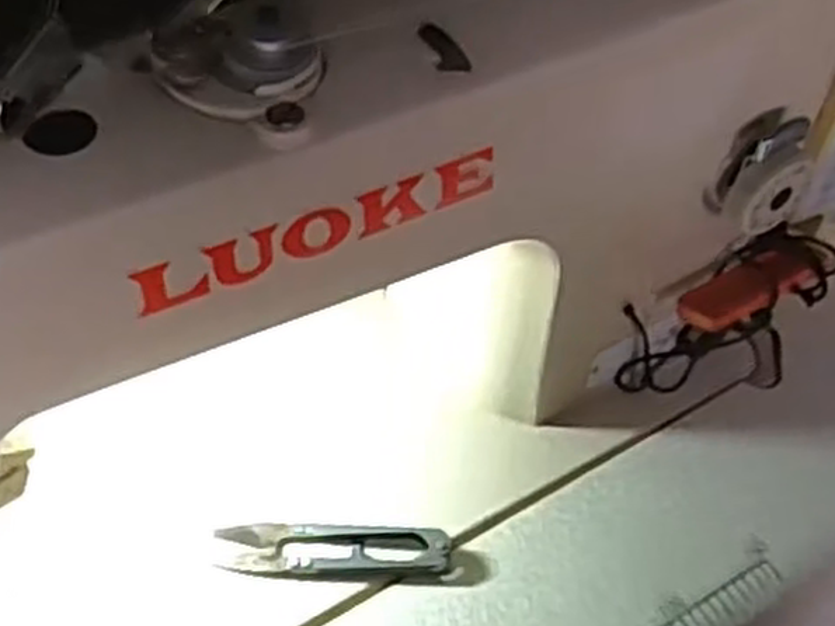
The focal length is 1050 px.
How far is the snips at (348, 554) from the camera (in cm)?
45.0
